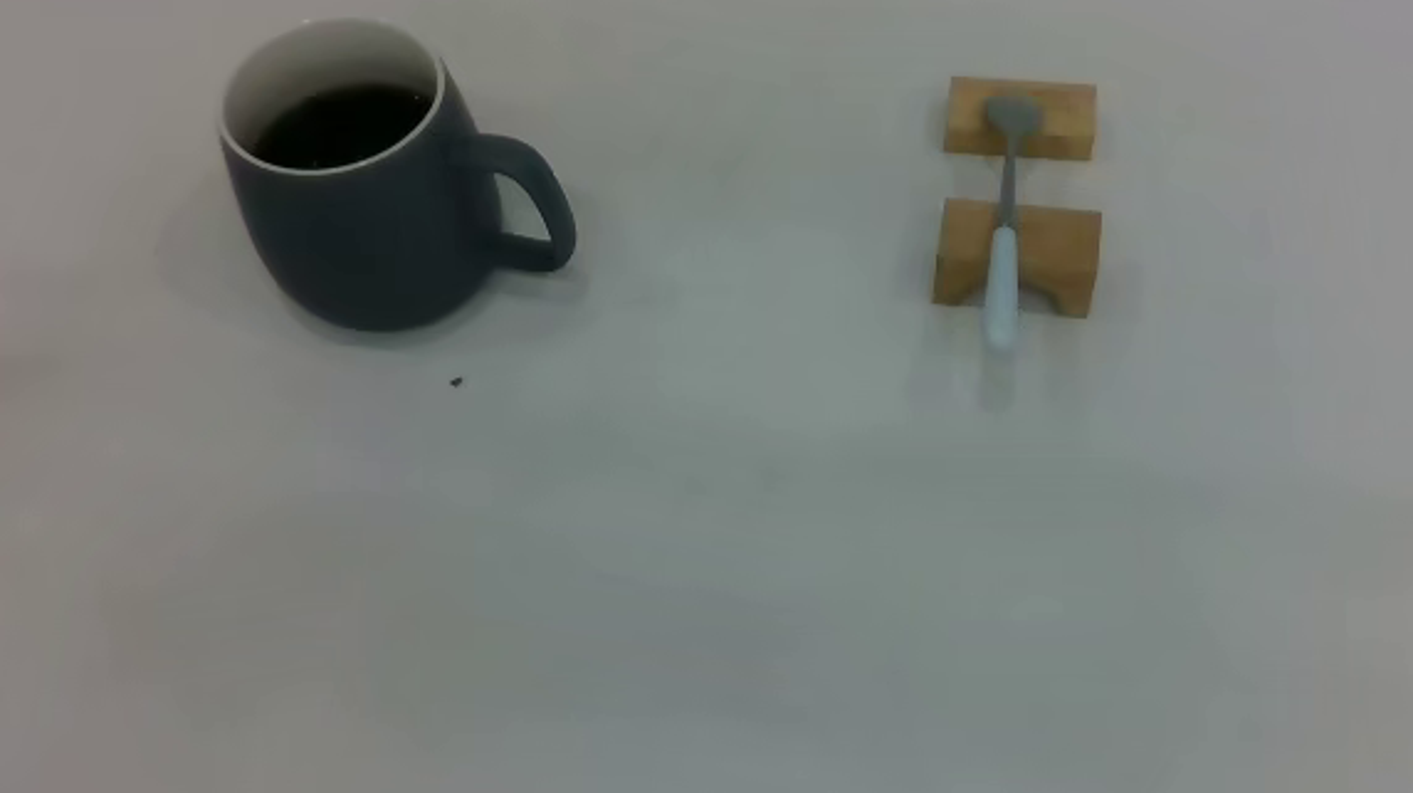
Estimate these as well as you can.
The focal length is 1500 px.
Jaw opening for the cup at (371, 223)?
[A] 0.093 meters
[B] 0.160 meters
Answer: A
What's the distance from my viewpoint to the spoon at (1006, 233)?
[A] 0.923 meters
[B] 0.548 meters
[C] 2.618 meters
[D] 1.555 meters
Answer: B
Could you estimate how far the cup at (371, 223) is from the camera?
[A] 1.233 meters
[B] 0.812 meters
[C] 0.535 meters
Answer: C
